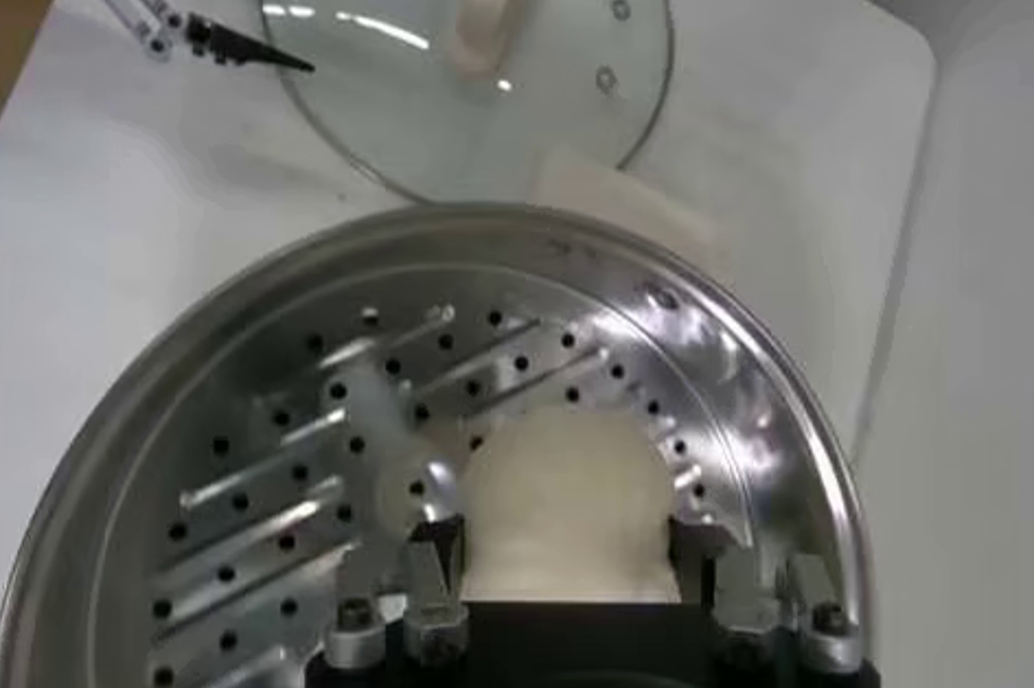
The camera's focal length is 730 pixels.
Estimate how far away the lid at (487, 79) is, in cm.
50.5
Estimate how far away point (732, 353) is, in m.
0.290
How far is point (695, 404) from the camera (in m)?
0.337
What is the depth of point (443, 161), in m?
0.473
